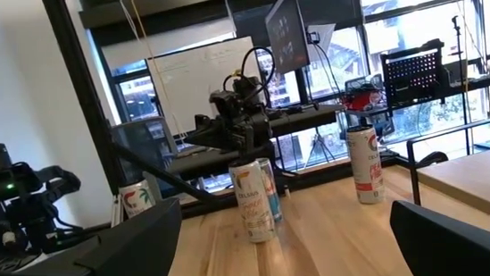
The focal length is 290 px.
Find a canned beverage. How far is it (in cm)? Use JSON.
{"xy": [265, 164], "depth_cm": 58.4}
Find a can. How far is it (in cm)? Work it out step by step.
Position in the image: (361, 134)
Edge pixels: (359, 126), (373, 203)
Size in the image = sqrt((373 - 359)^2 + (203 - 126)^2) = 78 px
True size: about 16.0 cm
Depth = focal length * true size / size in the image = 290 * 16.0 / 78 = 59.5 cm
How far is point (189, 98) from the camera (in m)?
3.305
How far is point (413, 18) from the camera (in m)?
3.439
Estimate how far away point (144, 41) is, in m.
3.325
